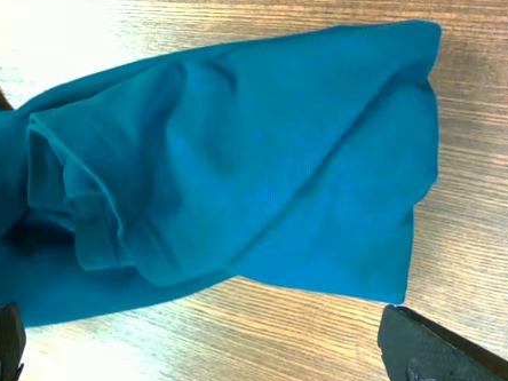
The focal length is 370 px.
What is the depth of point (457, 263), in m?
0.215
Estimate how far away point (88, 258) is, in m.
0.248
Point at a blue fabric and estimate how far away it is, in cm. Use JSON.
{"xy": [224, 160], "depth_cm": 20.1}
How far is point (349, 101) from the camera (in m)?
0.180
